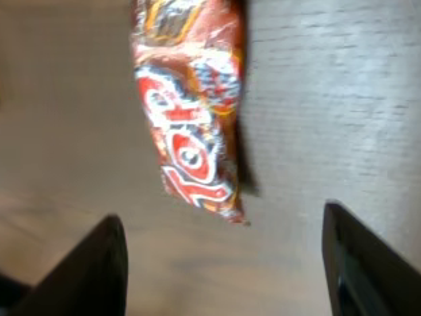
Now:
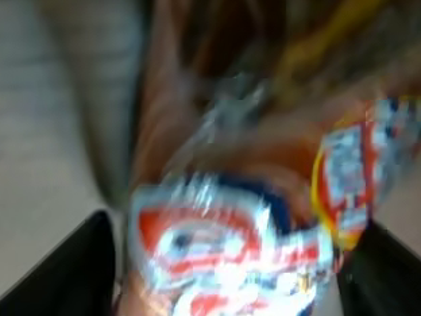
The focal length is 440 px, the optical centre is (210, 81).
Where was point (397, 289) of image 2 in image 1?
on the gripper
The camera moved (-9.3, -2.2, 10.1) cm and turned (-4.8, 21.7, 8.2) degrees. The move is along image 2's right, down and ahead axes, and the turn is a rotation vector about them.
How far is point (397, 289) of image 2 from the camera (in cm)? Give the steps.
Match in image 1: it moves with the camera, so can't triangulate
Depth by eye ≈ 6.0 cm
